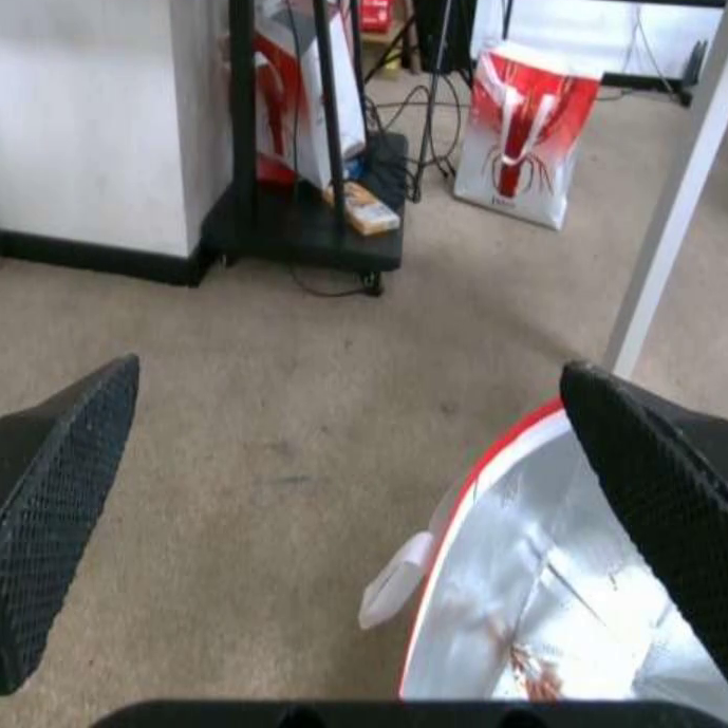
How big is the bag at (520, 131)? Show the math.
True span ≈ 26.4 cm
Endpoints: (468, 118), (576, 147)
Span in pixels = sqrt((576 - 468)^2 + (147 - 118)^2) = 112 px
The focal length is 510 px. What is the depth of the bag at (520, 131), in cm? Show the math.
Depth = focal length * true span / span in pixels = 510 * 26.4 / 112 = 120.2 cm
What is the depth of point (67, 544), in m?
0.087
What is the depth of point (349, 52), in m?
1.095
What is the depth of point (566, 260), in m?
1.210
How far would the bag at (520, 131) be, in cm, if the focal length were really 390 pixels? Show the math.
Depth = focal length * true span / span in pixels = 390 * 26.4 / 112 = 91.9 cm
